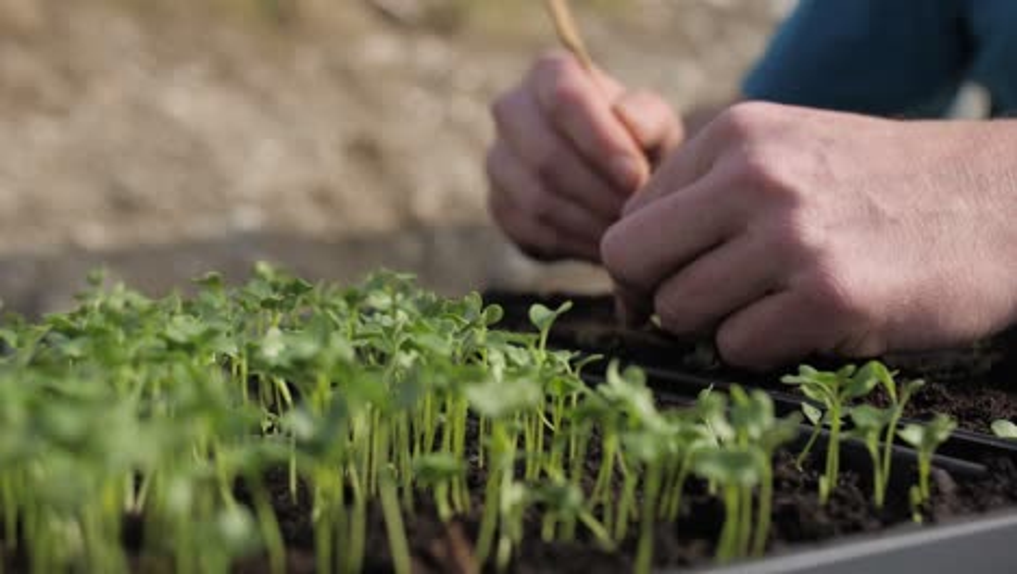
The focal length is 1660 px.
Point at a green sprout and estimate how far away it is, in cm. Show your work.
Position in the image: (835, 409)
Edge pixels: (824, 503), (833, 372)
Size in the image = sqrt((833 - 824)^2 + (503 - 372)^2) = 131 px
True size ≈ 4.5 cm
Depth = focal length * true size / size in the image = 1660 * 4.5 / 131 = 57.0 cm
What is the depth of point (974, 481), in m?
0.56
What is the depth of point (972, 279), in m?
0.69
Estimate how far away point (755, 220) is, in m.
0.67
